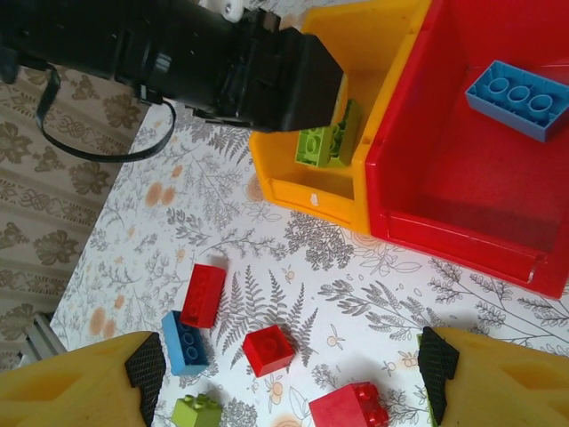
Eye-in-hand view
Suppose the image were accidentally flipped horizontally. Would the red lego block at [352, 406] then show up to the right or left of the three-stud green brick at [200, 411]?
Left
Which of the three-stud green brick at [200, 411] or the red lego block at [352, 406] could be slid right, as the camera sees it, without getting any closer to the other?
The red lego block
